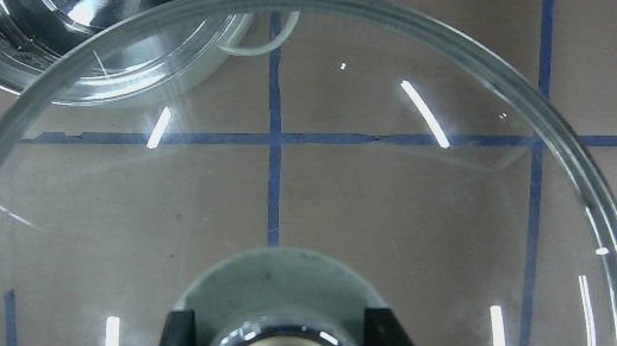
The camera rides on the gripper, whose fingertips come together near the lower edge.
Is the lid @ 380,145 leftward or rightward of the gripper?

Right, as far as I can tell.

